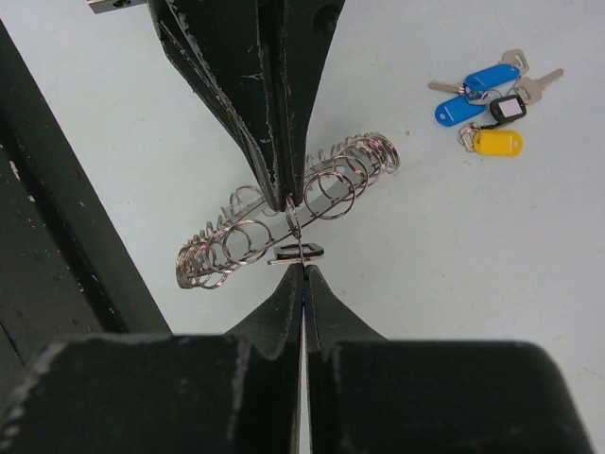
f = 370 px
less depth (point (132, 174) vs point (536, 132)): point (132, 174)
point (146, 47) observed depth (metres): 0.29
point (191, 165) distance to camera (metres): 0.29
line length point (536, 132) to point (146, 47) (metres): 0.34
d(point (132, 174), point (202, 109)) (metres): 0.07
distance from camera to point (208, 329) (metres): 0.29
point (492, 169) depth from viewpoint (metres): 0.32
